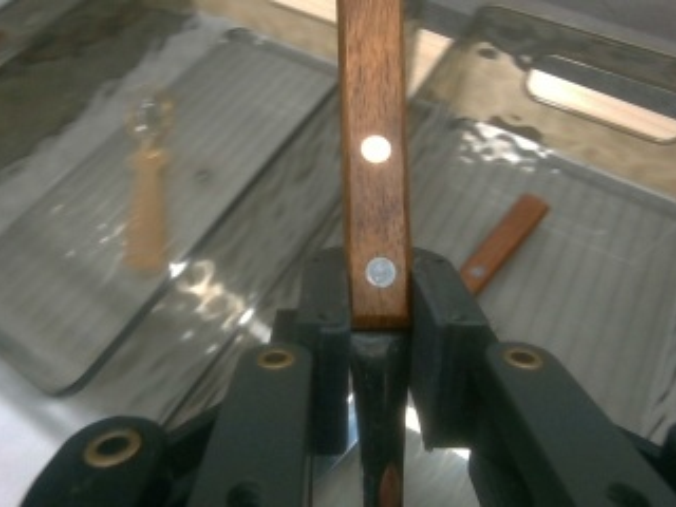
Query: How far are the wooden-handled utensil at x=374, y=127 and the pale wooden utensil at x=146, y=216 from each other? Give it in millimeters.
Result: 210 mm
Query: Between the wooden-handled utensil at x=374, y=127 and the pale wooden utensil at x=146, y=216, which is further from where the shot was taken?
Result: the pale wooden utensil
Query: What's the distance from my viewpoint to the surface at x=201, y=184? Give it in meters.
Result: 0.271 m
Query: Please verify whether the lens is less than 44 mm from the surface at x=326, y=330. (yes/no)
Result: no
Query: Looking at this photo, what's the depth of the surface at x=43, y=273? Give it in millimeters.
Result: 242 mm
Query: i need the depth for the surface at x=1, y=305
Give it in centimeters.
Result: 23.2 cm
